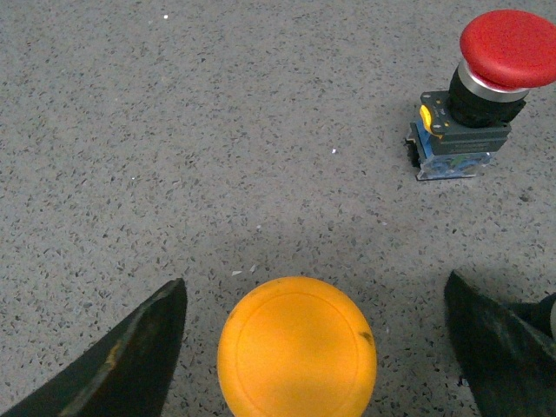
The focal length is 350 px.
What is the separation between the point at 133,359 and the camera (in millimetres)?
69

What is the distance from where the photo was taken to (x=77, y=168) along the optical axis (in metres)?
0.195

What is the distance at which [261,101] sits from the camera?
0.712 feet

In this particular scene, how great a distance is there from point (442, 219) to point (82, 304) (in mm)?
181

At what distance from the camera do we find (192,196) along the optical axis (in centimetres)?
18.6

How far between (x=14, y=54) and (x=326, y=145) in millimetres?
228

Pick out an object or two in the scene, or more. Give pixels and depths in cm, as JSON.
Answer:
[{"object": "yellow button", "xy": [297, 350], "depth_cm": 7.9}]

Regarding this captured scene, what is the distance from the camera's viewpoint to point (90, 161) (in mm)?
197

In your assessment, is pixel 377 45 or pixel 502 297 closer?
pixel 502 297

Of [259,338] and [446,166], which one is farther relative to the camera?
[446,166]

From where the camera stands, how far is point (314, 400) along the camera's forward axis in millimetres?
75

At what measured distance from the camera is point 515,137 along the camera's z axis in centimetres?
20.2

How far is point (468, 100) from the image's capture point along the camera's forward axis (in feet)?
0.471

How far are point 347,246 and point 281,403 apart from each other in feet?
0.348

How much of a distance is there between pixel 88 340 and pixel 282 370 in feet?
0.381

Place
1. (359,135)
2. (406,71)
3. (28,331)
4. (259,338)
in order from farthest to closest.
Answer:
1. (406,71)
2. (359,135)
3. (28,331)
4. (259,338)

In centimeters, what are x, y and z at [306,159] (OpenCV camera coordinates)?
(1.6, -3.1, 19.6)

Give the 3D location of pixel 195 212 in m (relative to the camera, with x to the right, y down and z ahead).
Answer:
(-0.043, -0.001, 0.182)
